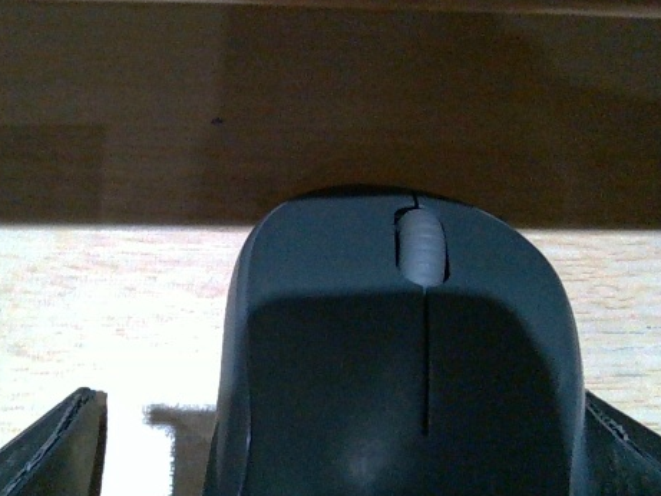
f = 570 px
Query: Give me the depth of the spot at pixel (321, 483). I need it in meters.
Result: I'd estimate 0.078 m.
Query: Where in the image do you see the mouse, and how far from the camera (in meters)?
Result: (402, 422), 0.084 m
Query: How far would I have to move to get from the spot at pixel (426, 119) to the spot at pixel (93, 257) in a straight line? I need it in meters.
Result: roughly 0.081 m
